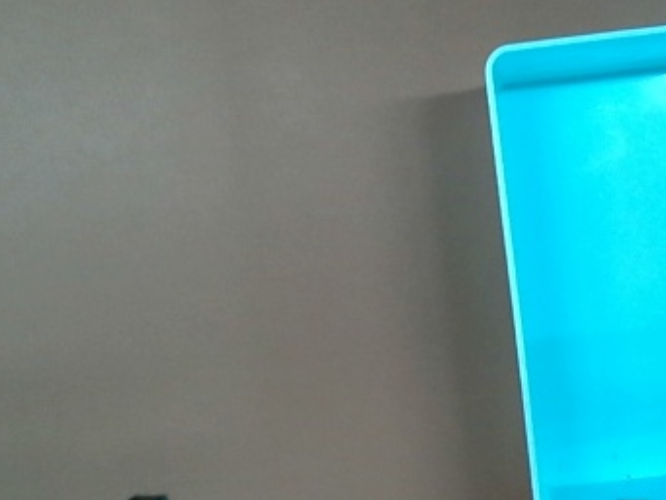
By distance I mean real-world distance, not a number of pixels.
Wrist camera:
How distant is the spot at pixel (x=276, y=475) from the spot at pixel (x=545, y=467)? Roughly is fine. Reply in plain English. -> roughly 20 centimeters
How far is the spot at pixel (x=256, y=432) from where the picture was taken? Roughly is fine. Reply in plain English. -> Close to 58 centimeters.
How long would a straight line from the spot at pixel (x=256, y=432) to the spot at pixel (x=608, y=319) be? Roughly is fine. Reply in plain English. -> I'd say 27 centimeters.
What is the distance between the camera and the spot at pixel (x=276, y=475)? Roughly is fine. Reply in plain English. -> That's 58 centimeters.
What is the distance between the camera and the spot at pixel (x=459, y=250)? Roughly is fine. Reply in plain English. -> I'd estimate 54 centimeters.
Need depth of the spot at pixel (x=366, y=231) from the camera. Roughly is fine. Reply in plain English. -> Roughly 55 centimeters.
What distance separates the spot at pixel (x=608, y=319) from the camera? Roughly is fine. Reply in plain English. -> The spot at pixel (x=608, y=319) sits about 52 centimeters away.
